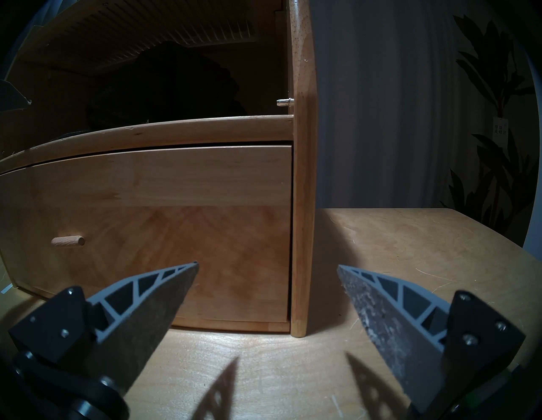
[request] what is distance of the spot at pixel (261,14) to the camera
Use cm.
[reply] 22.3 cm
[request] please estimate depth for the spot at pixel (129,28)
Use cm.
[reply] 22.7 cm
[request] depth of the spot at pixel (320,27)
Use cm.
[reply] 79.3 cm
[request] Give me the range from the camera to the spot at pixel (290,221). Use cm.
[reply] 13.3 cm
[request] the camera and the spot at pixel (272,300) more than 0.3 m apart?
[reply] nope
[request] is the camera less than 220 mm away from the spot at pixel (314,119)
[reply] yep
